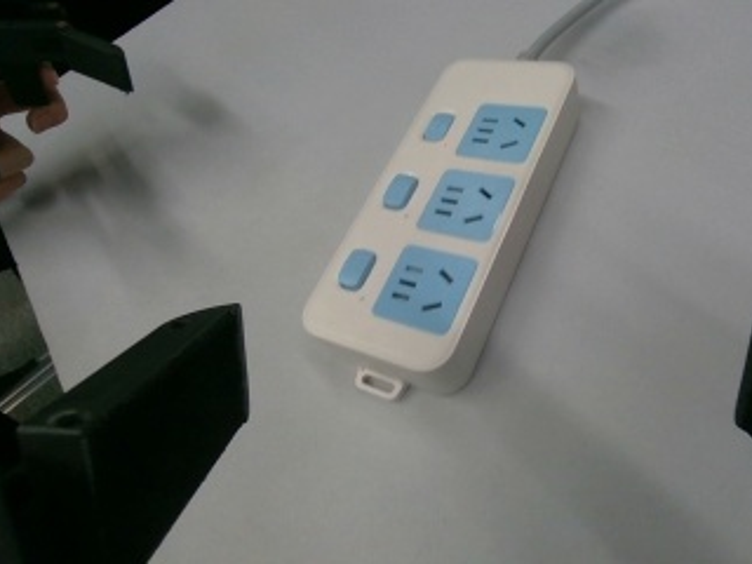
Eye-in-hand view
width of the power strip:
7.2 cm
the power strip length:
17.2 cm
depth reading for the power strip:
20.1 cm
